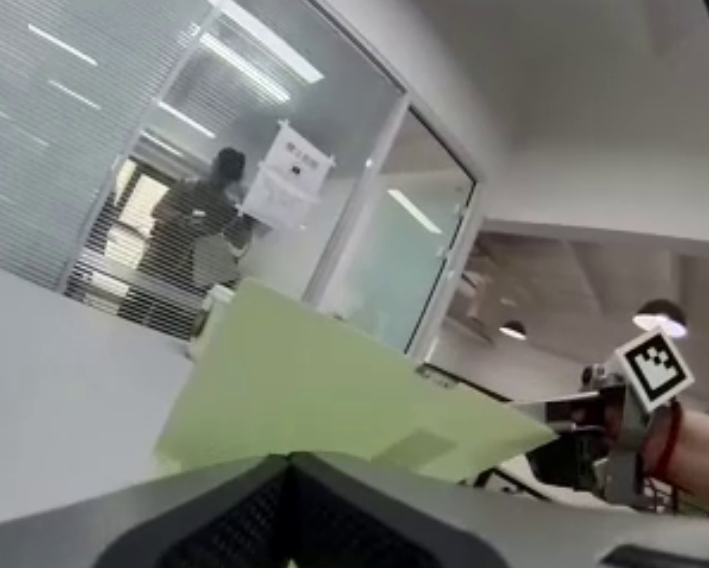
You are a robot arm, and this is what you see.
Guess how far pixel <529, 93> is from the lens. (Unit: centimetres)
298 cm.

Distance, pixel <529, 93> to pixel <274, 65> (centimetres)?
256 cm.

Pixel <260, 96> — depth (centimetres)?
144 cm.

